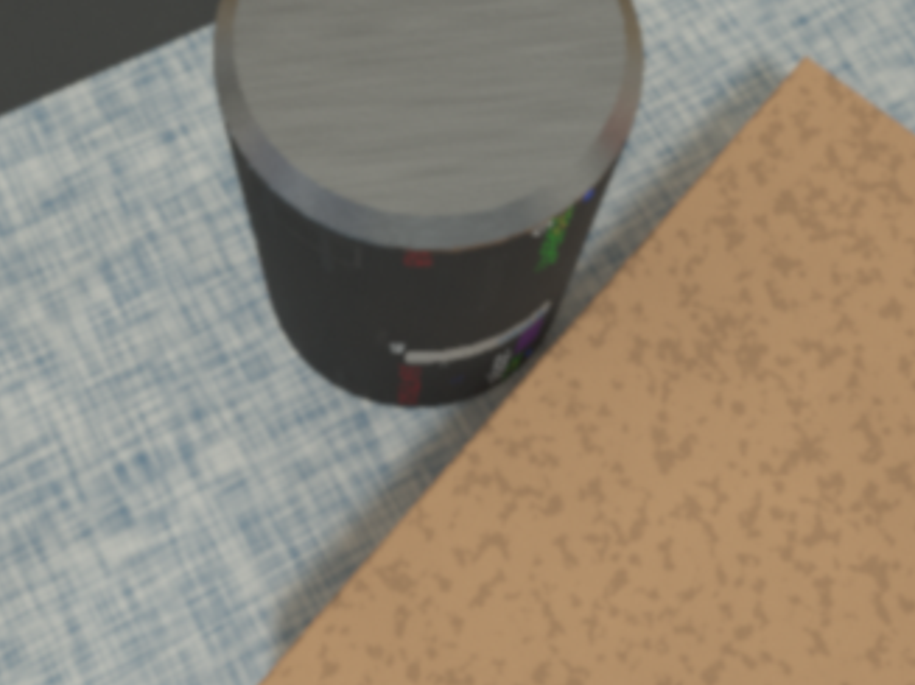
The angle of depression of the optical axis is 72°.
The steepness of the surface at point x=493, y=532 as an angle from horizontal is 0°.
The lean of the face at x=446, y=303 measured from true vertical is 0°.
